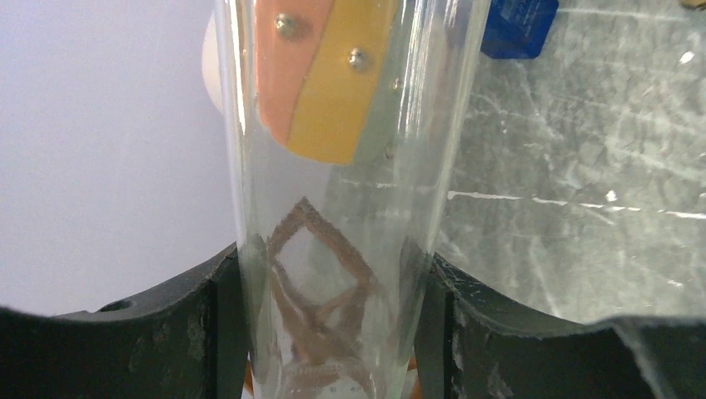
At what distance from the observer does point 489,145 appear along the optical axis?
386 mm

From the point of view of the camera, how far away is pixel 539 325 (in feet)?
0.214

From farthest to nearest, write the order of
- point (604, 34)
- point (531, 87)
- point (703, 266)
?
point (531, 87)
point (604, 34)
point (703, 266)

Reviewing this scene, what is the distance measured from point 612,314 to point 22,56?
658mm

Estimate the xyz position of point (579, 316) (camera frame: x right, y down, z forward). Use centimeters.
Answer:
(18.7, 9.4, 29.2)

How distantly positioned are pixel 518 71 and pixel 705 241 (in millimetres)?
221

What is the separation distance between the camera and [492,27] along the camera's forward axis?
12.77 inches

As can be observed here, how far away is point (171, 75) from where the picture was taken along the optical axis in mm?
504

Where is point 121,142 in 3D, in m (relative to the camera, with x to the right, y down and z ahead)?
(-0.311, -0.080, 0.480)

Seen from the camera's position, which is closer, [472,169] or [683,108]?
[683,108]

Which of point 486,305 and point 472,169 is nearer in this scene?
point 486,305

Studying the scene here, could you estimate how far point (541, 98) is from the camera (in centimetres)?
34.9

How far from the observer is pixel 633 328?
35 millimetres

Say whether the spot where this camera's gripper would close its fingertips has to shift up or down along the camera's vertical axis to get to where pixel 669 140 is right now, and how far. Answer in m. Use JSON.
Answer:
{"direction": "up", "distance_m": 0.063}

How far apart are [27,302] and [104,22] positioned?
1.202 ft

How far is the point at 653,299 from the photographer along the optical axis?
0.257 meters

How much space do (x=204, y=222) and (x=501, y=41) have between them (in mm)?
464

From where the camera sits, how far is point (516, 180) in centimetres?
35.6

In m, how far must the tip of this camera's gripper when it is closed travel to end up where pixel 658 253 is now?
0.255

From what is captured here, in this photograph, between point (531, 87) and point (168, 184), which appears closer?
point (531, 87)

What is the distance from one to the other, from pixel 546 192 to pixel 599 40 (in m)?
0.141

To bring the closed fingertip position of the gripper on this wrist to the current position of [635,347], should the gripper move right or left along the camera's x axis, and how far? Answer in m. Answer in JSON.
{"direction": "right", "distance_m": 0.034}

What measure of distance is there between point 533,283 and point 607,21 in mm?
242

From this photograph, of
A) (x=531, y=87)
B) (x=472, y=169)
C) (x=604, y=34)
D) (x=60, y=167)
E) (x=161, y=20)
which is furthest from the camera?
(x=161, y=20)

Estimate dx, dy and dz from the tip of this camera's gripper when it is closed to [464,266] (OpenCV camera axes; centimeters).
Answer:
(12.7, 5.2, 23.8)

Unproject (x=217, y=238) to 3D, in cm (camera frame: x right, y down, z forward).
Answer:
(-21.1, 5.7, 56.3)

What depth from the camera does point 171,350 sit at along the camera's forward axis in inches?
2.44
